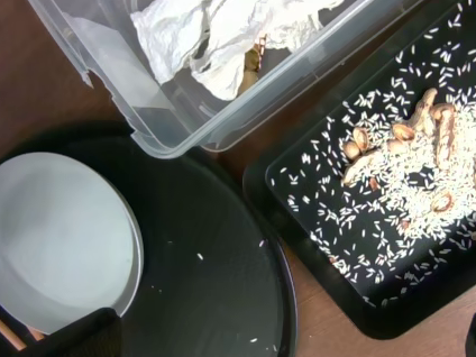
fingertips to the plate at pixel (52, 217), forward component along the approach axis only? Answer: 252 millimeters
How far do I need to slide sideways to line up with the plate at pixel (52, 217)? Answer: Left 246 millimeters
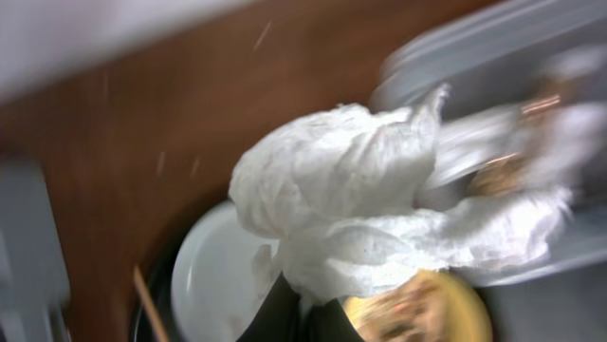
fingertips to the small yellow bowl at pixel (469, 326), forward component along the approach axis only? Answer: 124 millimeters
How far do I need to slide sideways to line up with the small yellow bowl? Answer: Right 153 millimeters
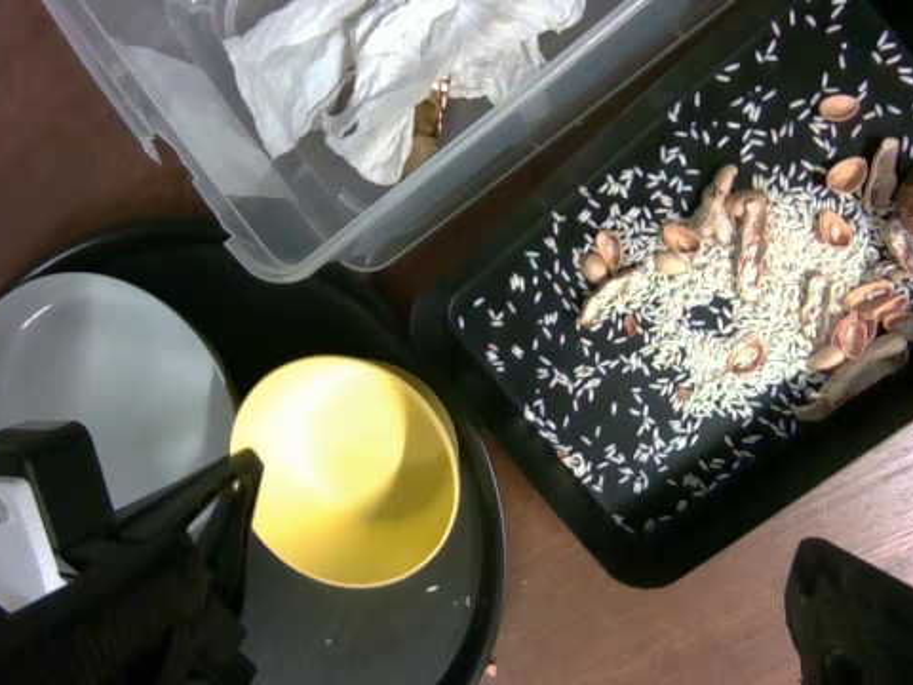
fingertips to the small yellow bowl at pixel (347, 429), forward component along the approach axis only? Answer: 223 millimeters
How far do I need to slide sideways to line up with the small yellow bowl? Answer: Left 82 millimeters
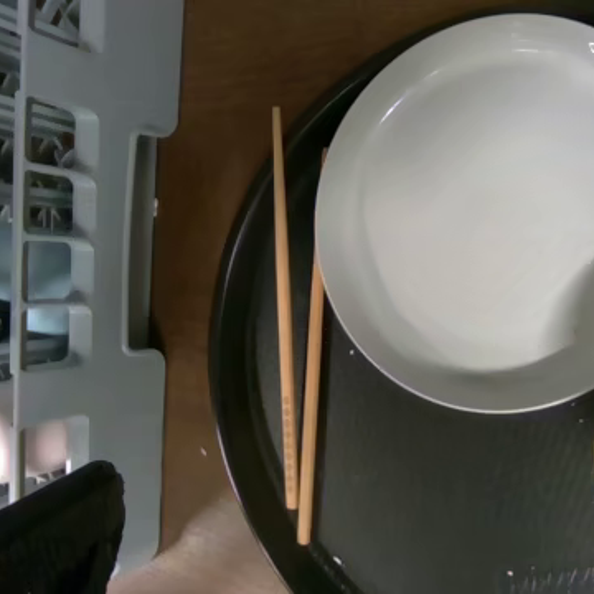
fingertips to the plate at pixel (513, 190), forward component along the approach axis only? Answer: 193 millimeters
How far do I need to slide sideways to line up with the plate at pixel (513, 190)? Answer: Right 68 millimeters
